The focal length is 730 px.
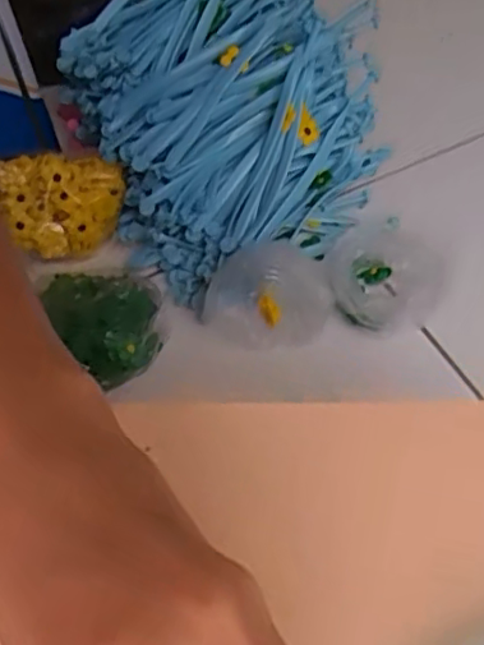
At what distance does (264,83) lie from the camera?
0.580 metres

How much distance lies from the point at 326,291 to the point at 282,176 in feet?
0.394

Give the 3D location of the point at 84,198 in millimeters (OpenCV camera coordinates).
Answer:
(-136, -107, 630)

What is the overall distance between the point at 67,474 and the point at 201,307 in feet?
1.362

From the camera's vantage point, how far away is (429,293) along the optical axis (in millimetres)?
564

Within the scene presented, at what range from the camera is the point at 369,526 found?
297mm

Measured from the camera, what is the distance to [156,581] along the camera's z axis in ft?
0.573

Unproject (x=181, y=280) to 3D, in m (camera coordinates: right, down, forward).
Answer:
(-0.051, -0.036, 0.627)

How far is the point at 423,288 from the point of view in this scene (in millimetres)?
566

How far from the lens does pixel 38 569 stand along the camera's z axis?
0.179 metres

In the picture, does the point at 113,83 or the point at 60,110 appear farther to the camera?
the point at 60,110

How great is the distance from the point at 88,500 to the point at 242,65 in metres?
0.459

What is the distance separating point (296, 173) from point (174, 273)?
13.6 cm

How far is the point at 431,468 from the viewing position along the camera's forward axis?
28.6 cm

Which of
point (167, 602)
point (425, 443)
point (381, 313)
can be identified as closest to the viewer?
point (167, 602)

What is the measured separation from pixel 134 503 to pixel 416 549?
0.143 metres

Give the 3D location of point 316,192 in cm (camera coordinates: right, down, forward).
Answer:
(6.4, -11.3, 62.4)

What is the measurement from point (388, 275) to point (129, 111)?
262 millimetres

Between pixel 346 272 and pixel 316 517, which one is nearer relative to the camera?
pixel 316 517

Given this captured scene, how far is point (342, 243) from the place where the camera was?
57.5 cm

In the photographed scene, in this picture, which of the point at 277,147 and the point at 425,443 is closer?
the point at 425,443

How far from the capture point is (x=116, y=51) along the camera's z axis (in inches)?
24.11

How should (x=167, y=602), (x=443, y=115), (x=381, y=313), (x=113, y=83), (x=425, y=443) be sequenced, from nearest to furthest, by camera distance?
(x=167, y=602)
(x=425, y=443)
(x=381, y=313)
(x=113, y=83)
(x=443, y=115)
